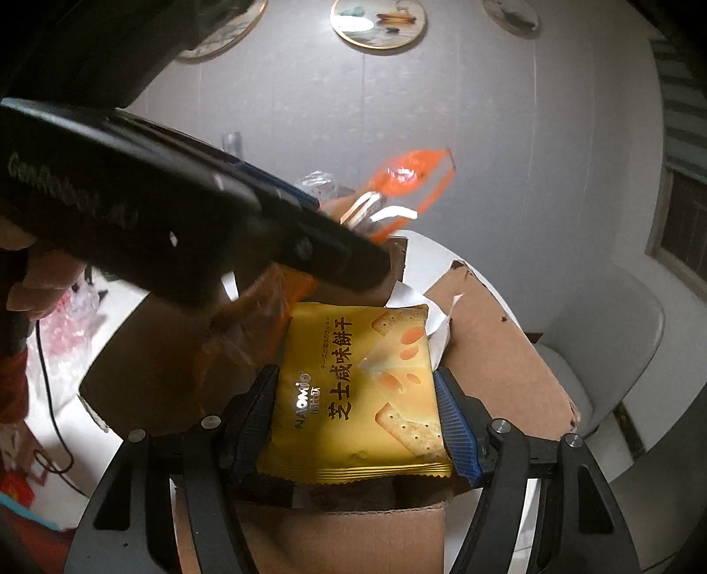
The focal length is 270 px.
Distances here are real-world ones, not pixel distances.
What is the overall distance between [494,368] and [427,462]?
0.057 m

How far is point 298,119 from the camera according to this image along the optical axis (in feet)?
3.208

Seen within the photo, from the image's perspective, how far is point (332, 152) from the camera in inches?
41.54

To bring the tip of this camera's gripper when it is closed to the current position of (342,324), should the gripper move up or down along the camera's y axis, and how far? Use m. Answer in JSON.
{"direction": "up", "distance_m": 0.025}

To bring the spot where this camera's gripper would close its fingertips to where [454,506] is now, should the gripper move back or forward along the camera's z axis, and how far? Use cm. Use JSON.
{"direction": "forward", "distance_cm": 4.0}

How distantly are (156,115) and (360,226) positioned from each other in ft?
5.404

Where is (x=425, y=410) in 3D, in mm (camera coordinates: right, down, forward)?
(28, 43, 97)

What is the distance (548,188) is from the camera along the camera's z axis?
1.007m

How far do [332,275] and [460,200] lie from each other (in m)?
1.234

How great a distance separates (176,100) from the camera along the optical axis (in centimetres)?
87.8

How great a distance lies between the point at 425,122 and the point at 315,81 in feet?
1.665

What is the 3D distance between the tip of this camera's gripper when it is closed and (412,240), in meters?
0.642

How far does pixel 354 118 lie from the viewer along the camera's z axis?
3.169 ft

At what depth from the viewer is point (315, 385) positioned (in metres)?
0.103

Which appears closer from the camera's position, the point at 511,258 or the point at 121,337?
the point at 121,337

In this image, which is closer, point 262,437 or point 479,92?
point 262,437

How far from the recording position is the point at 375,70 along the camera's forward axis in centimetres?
83.4

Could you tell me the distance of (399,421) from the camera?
0.307 feet

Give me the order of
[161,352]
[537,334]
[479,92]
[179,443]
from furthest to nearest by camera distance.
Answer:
[537,334]
[479,92]
[161,352]
[179,443]

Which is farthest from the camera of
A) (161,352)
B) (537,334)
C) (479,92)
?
(537,334)

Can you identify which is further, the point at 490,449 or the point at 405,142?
the point at 405,142

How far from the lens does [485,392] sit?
0.368 feet

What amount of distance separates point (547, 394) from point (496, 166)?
1.267m

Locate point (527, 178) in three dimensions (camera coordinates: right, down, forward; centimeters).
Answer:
(83.4, -58.3, 100.5)

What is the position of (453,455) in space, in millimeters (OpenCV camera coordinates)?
(34, 53, 77)

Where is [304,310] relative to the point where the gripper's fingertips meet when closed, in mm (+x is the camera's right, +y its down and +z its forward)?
(-25, -31, 5)

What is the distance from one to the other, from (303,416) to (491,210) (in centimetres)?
131.7
